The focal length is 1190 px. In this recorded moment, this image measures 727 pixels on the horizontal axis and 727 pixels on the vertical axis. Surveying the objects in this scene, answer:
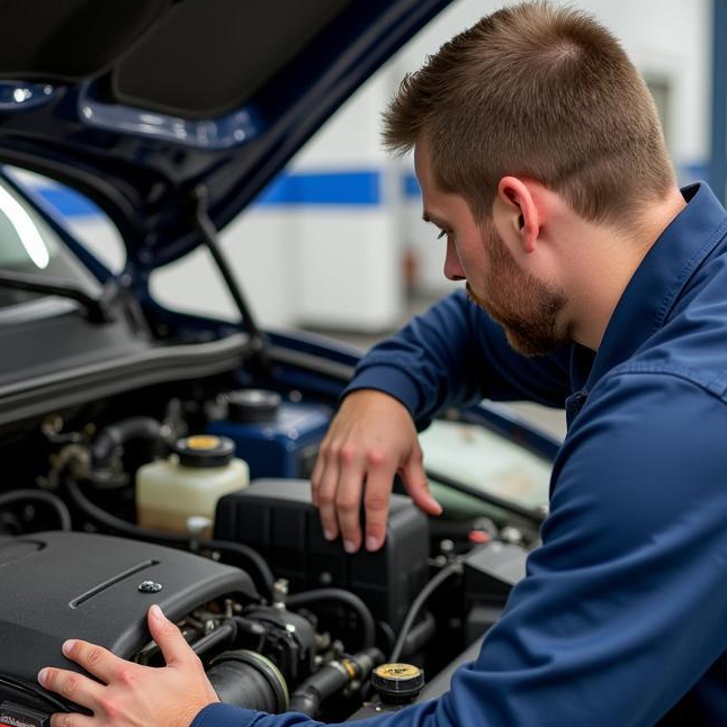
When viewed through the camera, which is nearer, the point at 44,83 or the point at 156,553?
the point at 156,553

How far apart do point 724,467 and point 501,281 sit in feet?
1.12

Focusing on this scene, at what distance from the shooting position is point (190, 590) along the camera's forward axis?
1.31 metres

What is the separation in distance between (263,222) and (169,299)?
1.42 m

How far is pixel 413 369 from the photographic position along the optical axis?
1.71 metres

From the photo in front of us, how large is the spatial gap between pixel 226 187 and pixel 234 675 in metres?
1.21

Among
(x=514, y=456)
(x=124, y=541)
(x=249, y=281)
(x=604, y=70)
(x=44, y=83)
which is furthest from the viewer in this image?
(x=249, y=281)

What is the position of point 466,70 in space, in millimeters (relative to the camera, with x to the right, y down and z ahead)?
(105, -297, 1228)

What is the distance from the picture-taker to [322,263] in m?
8.90

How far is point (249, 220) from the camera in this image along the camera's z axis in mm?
8305

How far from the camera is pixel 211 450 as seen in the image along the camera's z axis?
5.96 ft

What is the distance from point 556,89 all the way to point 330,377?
1081 millimetres

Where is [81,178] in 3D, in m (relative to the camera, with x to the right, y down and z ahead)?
(-0.48, -0.31, 2.08)

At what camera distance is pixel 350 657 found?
1474mm

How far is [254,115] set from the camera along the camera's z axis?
2177mm

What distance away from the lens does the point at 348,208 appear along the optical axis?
8685 millimetres

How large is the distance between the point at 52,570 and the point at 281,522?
0.38 m

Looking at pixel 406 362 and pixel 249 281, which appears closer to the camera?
pixel 406 362

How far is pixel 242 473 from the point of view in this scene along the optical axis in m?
1.85

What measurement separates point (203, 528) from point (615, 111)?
91 centimetres

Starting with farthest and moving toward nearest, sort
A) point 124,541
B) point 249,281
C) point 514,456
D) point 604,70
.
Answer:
point 249,281 > point 514,456 > point 124,541 > point 604,70

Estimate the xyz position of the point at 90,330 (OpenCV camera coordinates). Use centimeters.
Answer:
(-45, -5, 200)

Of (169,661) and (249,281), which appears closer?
(169,661)
